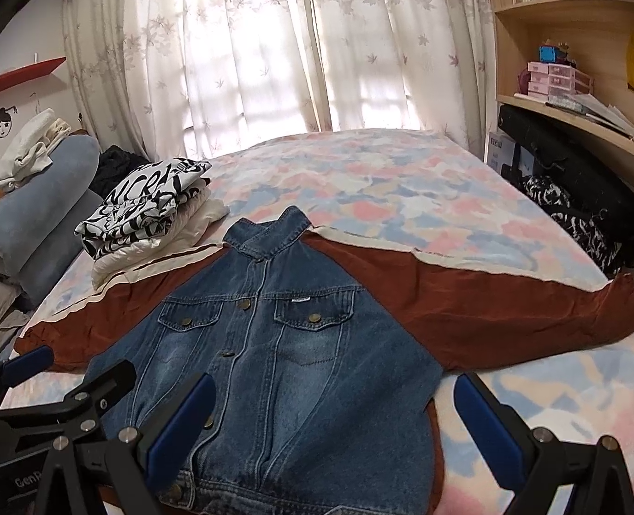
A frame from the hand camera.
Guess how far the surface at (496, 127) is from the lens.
Somewhere near 110.2 centimetres.
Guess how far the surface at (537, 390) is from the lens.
Somewhere near 21.7 centimetres.
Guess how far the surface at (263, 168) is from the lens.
Somewhere near 97.2 centimetres.
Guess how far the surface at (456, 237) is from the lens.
Somewhere near 48.7 centimetres.
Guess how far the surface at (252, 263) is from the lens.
Somewhere near 50.3 centimetres.
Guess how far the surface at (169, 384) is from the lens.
Somewhere near 30.3 centimetres.
